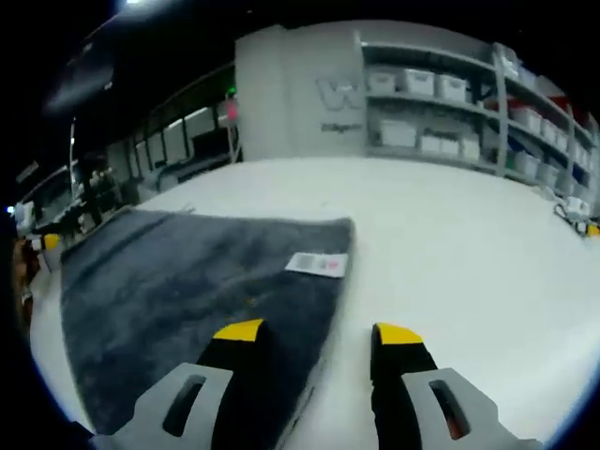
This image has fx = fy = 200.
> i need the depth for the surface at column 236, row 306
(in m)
0.138 m
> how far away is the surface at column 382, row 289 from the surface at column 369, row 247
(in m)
0.064 m
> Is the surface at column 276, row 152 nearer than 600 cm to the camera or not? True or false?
true
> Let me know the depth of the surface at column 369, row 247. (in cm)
21.3 cm
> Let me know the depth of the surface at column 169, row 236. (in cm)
25.1 cm
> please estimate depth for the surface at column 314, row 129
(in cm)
232.9 cm
